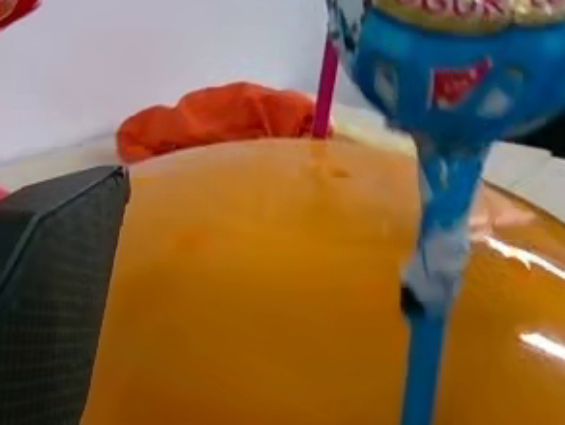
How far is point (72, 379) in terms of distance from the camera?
0.084m

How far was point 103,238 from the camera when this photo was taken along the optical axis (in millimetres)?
94

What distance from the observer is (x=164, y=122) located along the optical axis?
0.704 m

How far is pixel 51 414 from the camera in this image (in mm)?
78

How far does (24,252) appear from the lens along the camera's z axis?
7.2 centimetres
